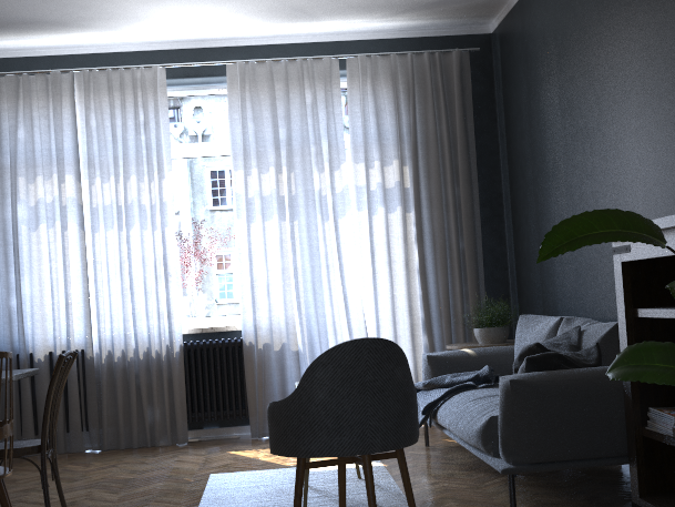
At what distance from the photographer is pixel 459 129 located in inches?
290

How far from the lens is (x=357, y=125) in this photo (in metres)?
7.36

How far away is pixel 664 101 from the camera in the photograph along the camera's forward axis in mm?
4476

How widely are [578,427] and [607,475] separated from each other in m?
0.98

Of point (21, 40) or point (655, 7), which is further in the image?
point (21, 40)

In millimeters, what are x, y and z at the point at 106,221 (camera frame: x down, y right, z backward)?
(-232, -1674, -7155)

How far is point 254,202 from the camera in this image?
7.24 m

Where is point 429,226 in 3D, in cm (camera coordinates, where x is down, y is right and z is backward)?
(-20, 69, -736)

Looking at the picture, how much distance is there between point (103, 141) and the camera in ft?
23.6

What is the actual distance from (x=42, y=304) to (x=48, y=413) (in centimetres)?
282

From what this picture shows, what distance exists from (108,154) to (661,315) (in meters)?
4.68

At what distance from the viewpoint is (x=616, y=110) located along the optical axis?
508 centimetres

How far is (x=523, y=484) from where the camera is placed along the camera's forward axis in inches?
189

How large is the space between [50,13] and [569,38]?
133 inches

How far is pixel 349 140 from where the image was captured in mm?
7365

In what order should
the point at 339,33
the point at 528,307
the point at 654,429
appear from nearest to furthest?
the point at 654,429, the point at 528,307, the point at 339,33

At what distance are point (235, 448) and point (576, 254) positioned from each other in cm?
266

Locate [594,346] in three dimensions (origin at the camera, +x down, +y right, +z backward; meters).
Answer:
(0.42, 1.17, -4.45)

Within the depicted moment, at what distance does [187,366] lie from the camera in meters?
7.20

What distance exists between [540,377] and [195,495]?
203 centimetres

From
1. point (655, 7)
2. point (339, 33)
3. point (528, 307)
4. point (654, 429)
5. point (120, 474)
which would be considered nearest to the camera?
point (654, 429)

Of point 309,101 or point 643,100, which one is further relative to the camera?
point 309,101
